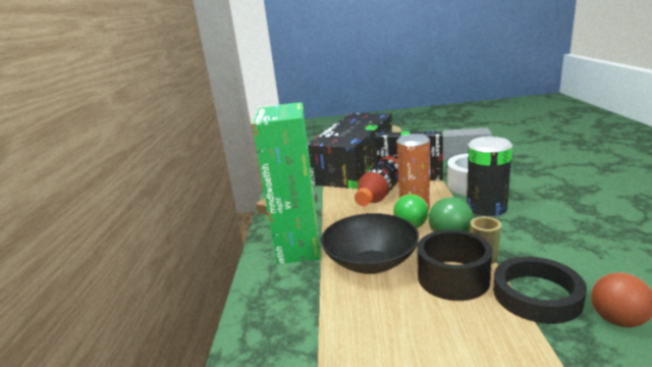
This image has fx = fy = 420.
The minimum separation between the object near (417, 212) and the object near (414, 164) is 7 mm.
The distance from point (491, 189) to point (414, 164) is 128 mm.
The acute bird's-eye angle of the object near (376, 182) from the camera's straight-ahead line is 31 degrees.
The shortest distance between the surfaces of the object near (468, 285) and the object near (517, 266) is 4 mm.
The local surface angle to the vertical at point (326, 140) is 90 degrees.
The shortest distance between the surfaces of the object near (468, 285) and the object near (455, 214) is 24 mm.
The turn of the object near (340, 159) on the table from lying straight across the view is 66 degrees.
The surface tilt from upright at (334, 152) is 1 degree.
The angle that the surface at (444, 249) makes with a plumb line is 0 degrees.
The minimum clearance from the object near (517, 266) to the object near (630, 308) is 5 mm.
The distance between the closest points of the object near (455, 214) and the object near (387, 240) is 35 mm.
